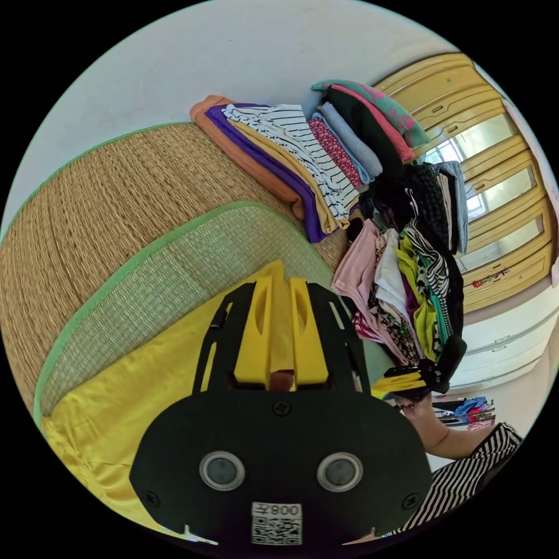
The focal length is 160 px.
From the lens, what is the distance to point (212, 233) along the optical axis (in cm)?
28.4

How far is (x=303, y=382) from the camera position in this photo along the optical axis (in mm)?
62

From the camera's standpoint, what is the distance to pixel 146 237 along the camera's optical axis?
211 mm

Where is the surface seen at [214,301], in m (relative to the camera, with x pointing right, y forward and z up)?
(-0.107, 0.250, -0.027)

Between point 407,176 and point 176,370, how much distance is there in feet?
3.953

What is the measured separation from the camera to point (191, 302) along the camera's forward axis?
0.231m

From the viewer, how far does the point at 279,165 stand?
338mm

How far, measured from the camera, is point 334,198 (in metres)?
0.382

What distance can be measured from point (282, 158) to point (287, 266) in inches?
10.70

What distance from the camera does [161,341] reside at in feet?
0.617

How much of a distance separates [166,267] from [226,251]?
11.2 centimetres

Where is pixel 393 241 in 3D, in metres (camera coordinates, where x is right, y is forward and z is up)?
(0.412, 0.506, 0.160)

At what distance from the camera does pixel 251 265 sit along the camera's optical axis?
315mm

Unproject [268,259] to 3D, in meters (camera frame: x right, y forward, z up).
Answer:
(-0.028, 0.342, 0.053)

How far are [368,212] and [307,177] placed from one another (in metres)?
0.605

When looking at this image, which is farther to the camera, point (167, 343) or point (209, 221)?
point (209, 221)

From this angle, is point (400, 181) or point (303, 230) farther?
point (400, 181)

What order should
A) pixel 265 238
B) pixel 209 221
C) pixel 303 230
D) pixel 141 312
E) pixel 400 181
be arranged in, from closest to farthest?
1. pixel 141 312
2. pixel 209 221
3. pixel 265 238
4. pixel 303 230
5. pixel 400 181

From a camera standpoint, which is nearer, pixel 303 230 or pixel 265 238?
pixel 265 238

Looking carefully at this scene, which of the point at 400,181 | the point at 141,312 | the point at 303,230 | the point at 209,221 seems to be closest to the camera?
the point at 141,312

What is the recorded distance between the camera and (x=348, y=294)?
43.8 centimetres

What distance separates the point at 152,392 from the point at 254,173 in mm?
504

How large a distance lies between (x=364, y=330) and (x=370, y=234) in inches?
13.95
